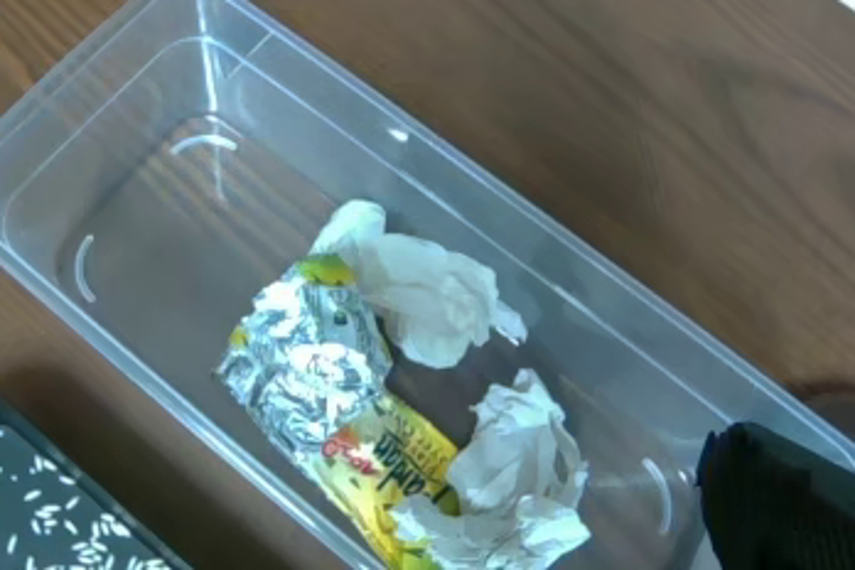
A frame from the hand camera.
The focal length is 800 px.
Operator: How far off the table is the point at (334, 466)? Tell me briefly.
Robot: Its height is 2.1 centimetres.
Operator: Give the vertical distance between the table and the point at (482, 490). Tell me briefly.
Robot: Its height is 2.5 centimetres.
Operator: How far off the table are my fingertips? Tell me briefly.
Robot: The tips are 25.8 centimetres up.
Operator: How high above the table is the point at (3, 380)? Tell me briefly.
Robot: It's 0.0 centimetres up.
